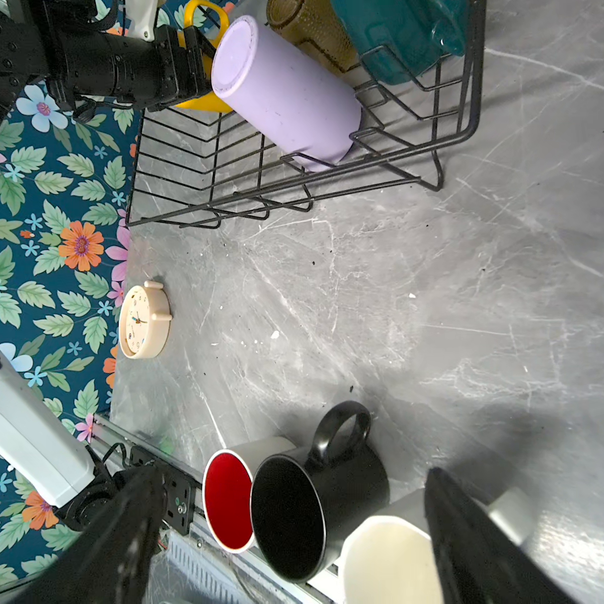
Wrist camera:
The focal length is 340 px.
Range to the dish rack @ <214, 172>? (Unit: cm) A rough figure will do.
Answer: It's roughly 53 cm from the lens.
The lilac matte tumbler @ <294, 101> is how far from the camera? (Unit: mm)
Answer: 286 mm, roughly.
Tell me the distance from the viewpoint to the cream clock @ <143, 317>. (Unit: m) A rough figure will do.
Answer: Roughly 0.60 m from the viewpoint.
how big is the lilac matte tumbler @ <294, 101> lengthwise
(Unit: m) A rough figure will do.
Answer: Around 0.14 m long.
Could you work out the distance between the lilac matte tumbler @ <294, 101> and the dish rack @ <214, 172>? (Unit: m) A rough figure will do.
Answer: Close to 0.28 m.
